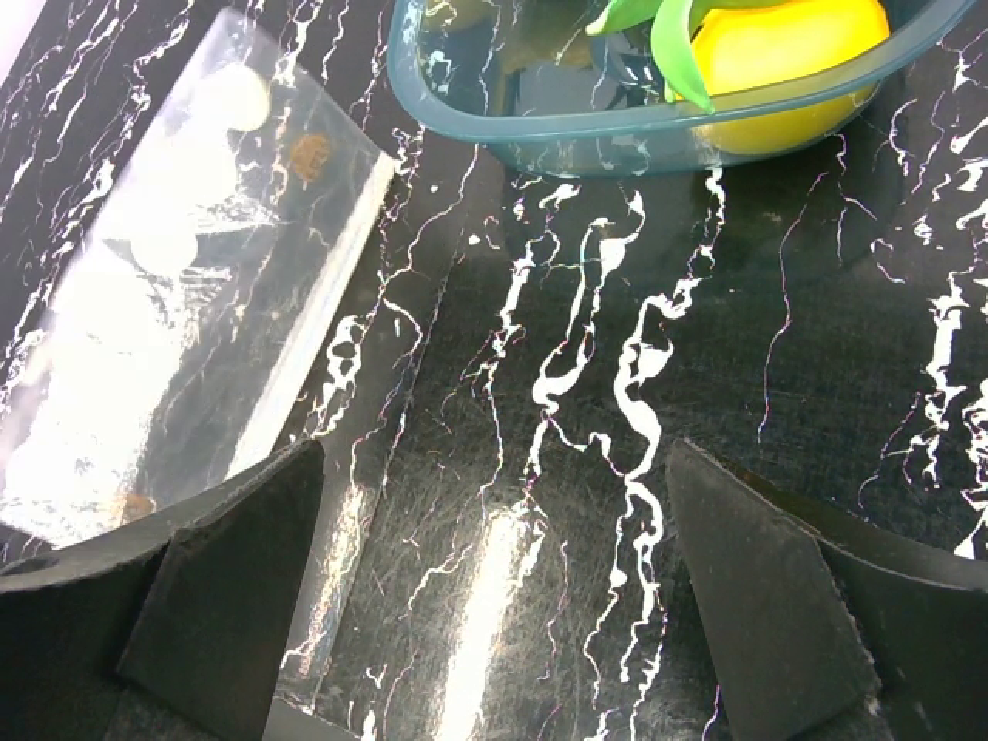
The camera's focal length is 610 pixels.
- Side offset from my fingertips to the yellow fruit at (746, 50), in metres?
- Right 0.097 m.
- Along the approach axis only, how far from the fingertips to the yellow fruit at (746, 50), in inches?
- 6.4 in.
